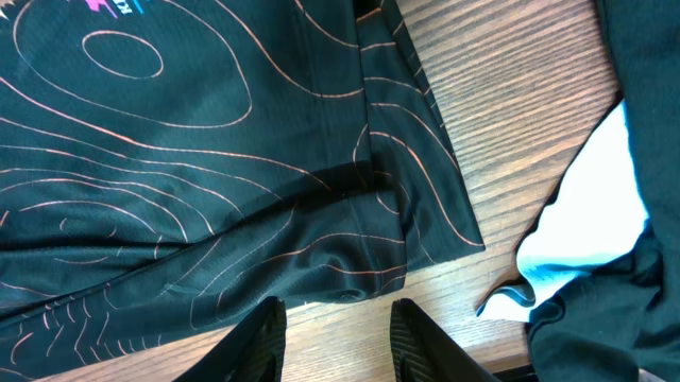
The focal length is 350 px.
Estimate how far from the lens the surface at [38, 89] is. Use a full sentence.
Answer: The distance between the camera and the surface at [38, 89] comes out to 12.8 cm.
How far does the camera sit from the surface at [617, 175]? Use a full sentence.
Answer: The surface at [617, 175] lies at roughly 16.2 cm from the camera.
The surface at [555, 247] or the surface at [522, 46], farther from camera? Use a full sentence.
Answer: Between the surface at [555, 247] and the surface at [522, 46], the greater distance from the camera belongs to the surface at [555, 247].
